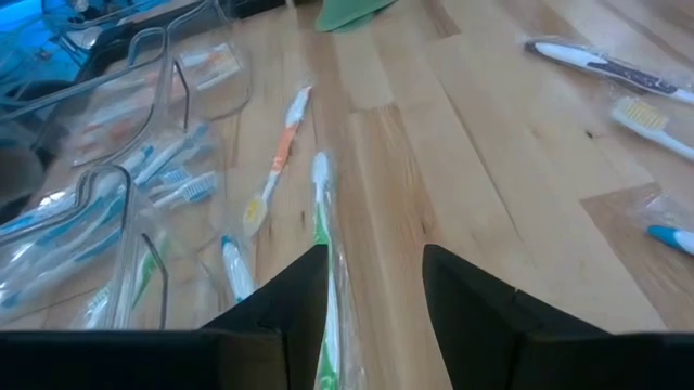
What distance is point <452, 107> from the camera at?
29.7 cm
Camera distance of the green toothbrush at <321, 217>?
26.1 cm
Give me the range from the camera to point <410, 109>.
30.9 cm
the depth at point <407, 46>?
37.1 cm
